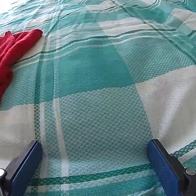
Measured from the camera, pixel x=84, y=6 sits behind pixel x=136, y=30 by 15.7 centimeters.
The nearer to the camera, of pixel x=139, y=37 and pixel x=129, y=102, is pixel x=129, y=102.
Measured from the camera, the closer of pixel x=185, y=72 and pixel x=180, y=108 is pixel x=180, y=108.
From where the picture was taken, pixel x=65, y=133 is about 9.6 centimeters away.
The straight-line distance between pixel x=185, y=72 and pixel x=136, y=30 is 10.8 centimeters.
